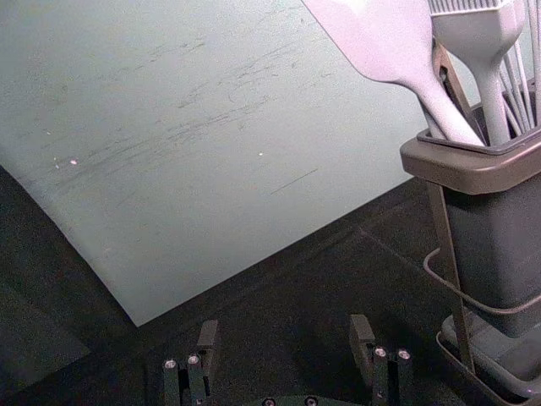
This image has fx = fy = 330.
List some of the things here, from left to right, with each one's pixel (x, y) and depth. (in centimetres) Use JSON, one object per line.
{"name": "pink spatula", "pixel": [385, 41], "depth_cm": 21.7}
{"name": "gray utensil holder", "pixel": [492, 196], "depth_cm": 22.4}

